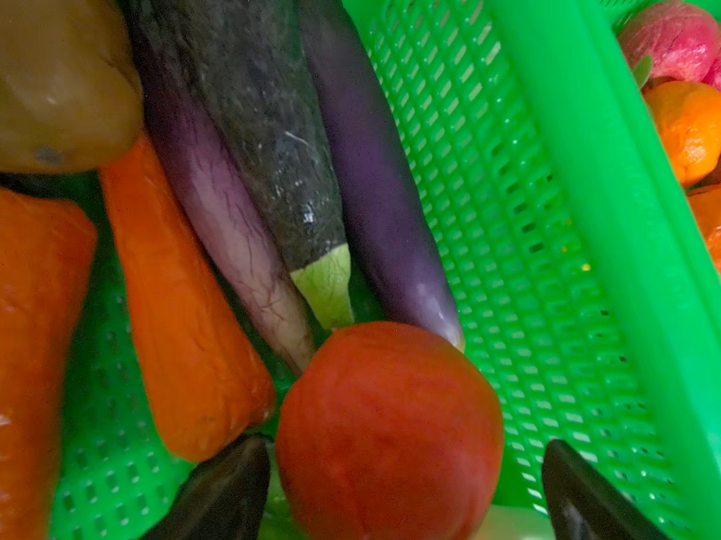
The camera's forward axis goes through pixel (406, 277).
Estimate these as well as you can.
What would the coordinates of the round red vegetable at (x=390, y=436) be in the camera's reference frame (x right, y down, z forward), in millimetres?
(-4, 37, 78)

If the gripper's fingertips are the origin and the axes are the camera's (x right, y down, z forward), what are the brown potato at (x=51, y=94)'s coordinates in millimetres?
(-96, -98, -10)

